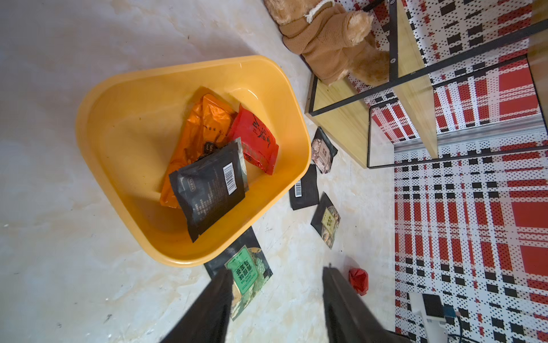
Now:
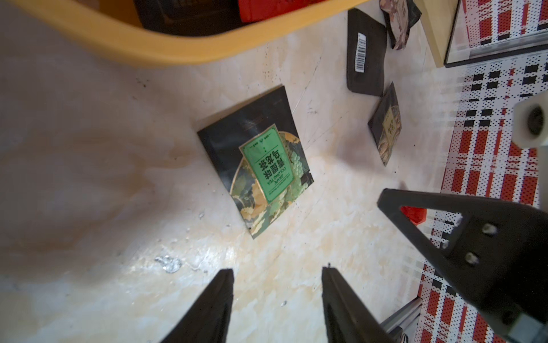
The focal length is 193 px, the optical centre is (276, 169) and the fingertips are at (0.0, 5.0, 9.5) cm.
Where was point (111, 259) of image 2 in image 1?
out of view
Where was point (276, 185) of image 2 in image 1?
[247, 282]
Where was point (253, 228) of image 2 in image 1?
[233, 313]
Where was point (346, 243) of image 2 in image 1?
[305, 316]
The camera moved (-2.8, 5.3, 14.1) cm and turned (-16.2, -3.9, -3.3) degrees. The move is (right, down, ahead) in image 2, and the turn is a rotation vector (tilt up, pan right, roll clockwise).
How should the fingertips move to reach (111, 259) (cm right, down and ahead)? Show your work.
Same point in image 1: out of view, so can't triangulate
Depth ~ 10.3 cm
Right of the camera ~ -8.9 cm
Down from the camera ~ 4.5 cm
From the fingertips = (right, down, depth) - fingertips = (-8.9, 4.5, 10.3) - (0.0, 5.0, 9.5) = (-8.9, -0.5, 0.8) cm
Is that point where the fingertips would close? no
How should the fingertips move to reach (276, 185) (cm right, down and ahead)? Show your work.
Same point in image 1: (247, 282)
Lens distortion: small, but non-square pixels can throw off triangulation
Depth ~ 16.2 cm
Right of the camera = (x - centre x) * depth / focal length = (276 - 276) * 16.2 / 193 = 0.0 cm
Down from the camera = (y - centre y) * depth / focal length = (185 - 169) * 16.2 / 193 = 1.3 cm
From the fingertips = (right, down, depth) - fingertips = (0.0, 1.3, 16.2) - (0.0, 5.0, 9.5) = (0.0, -3.7, 6.7) cm
Is that point where the fingertips would close? no
